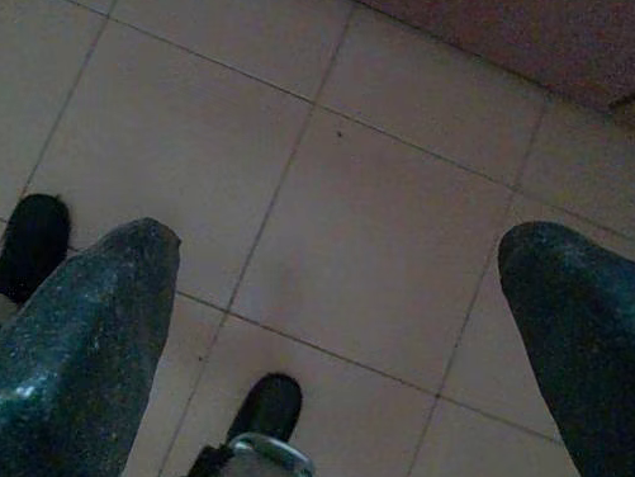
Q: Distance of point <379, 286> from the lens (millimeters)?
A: approx. 679 millimeters
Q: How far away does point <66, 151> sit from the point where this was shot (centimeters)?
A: approx. 65.2 centimeters
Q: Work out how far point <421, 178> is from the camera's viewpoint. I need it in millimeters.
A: approx. 689 millimeters
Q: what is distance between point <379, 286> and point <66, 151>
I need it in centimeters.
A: approx. 44.5 centimeters
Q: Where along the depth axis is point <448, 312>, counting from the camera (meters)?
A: approx. 0.685 meters
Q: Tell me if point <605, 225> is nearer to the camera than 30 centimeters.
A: no
